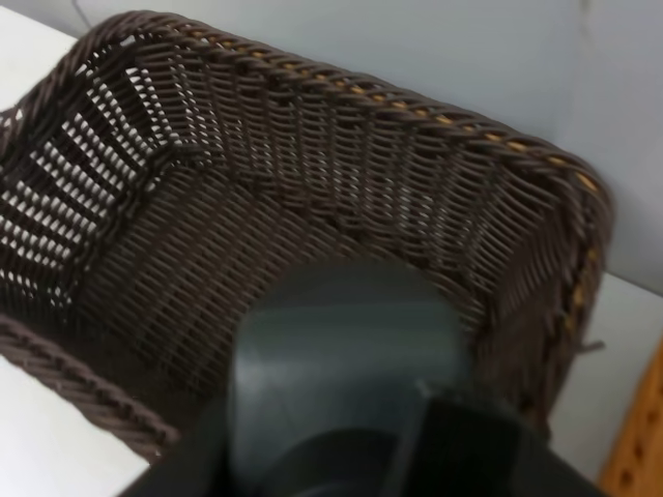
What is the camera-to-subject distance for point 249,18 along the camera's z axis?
352 mm

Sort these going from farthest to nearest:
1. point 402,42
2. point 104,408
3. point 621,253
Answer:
point 621,253
point 402,42
point 104,408

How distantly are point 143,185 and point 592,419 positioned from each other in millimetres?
283

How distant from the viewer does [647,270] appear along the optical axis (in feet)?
1.097

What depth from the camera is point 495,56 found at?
272 mm

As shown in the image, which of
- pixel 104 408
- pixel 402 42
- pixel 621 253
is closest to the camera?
pixel 104 408

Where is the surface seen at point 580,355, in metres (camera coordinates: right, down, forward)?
(0.127, 0.054, 0.328)

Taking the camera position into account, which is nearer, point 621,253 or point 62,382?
point 62,382

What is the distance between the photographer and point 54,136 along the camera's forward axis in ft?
1.109

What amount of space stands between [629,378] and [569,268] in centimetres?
10.8

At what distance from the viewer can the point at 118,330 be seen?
35.2cm

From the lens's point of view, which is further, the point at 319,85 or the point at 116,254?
the point at 116,254

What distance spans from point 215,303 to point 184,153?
0.104 meters

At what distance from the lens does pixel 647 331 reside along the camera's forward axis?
0.329 m

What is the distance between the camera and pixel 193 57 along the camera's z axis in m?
0.342

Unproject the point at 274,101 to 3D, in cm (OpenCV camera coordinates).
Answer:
(-3.2, -7.7, 32.8)

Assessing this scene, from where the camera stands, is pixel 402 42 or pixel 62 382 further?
pixel 402 42

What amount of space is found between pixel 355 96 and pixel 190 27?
0.348 feet

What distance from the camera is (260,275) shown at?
35.7 centimetres

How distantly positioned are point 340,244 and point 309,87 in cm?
9.2

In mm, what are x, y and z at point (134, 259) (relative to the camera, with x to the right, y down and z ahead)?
(-118, 5, 372)

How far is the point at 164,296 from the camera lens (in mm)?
358

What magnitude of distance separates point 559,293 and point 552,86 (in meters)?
0.090
